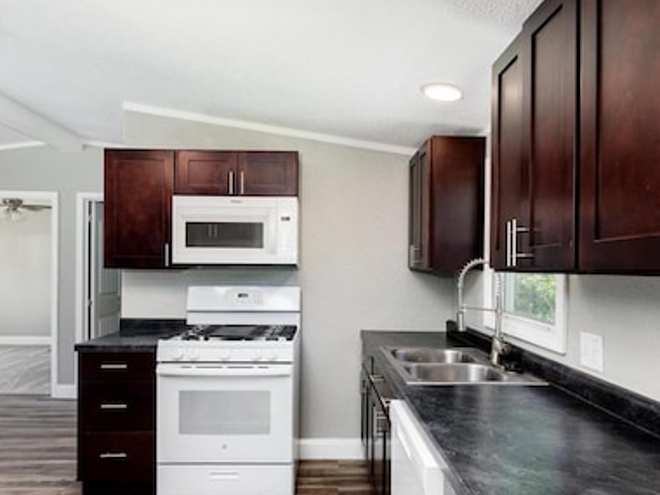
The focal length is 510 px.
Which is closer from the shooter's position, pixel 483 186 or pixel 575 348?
pixel 575 348

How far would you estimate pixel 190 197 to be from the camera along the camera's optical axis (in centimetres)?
319

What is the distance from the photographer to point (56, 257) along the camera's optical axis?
502 cm

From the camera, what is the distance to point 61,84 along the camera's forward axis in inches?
128

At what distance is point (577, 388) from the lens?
1747mm

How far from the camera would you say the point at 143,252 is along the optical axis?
3.23 metres

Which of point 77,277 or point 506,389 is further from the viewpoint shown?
point 77,277

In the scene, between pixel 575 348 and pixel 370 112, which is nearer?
pixel 575 348

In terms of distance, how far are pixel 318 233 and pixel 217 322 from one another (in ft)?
3.01

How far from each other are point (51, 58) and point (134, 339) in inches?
64.9

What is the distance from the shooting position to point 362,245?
359 cm

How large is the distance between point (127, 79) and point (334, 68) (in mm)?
1384

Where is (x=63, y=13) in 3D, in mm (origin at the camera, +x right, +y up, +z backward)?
(-1139, 999, -2220)

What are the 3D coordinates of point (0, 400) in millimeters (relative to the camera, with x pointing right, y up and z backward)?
(-3215, -1495, -4967)

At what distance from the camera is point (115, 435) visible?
2887mm

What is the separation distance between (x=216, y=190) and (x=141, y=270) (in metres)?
0.77

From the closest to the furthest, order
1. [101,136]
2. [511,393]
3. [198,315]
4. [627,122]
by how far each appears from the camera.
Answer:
1. [627,122]
2. [511,393]
3. [198,315]
4. [101,136]

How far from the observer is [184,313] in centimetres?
350

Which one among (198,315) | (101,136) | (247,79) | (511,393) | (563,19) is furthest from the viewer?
(101,136)

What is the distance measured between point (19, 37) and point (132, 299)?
170 cm

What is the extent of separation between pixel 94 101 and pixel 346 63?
2.19 meters

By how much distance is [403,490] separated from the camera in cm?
157

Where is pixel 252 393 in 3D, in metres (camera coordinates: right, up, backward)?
(-0.44, -0.82, -2.86)
